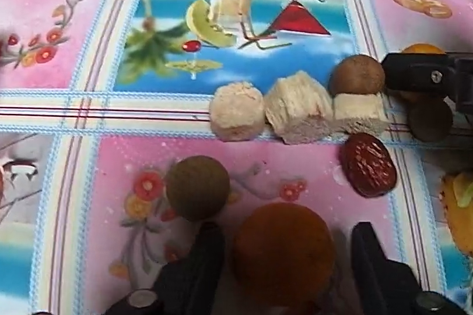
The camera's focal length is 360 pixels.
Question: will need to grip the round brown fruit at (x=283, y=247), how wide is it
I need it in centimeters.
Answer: I'd estimate 3 cm.

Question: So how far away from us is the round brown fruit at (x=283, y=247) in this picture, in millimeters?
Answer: I'd say 101 mm.

